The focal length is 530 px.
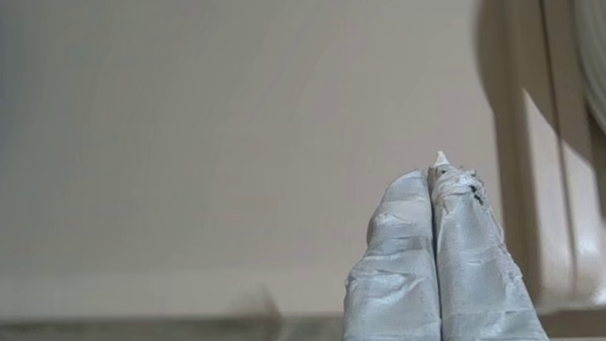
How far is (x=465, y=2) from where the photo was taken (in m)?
0.311

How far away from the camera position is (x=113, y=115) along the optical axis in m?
0.318

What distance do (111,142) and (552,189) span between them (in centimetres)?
23.5

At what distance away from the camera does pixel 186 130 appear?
0.309 metres

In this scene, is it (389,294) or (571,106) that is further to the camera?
(571,106)

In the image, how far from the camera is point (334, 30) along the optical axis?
0.318 m

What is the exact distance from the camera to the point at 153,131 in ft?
1.022

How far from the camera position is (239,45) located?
323mm

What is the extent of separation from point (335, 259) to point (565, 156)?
0.410ft

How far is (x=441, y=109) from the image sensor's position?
0.290 metres

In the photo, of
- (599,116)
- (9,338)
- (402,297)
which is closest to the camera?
(402,297)

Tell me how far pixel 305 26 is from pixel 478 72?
104mm

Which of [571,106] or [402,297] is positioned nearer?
[402,297]

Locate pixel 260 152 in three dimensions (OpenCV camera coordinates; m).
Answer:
(-0.022, -0.009, 0.298)

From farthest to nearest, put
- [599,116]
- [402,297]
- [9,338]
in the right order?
[9,338] > [599,116] > [402,297]

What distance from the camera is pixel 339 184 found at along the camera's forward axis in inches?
11.19

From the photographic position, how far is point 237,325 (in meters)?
0.271

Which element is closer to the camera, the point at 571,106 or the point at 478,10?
the point at 571,106

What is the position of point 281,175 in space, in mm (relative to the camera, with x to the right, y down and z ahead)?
(-11, 3, 291)

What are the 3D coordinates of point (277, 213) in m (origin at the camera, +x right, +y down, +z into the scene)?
(-0.012, 0.023, 0.284)

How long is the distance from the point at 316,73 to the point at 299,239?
9.7 centimetres

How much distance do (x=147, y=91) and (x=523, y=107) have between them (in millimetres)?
207

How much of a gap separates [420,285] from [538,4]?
23.6 cm
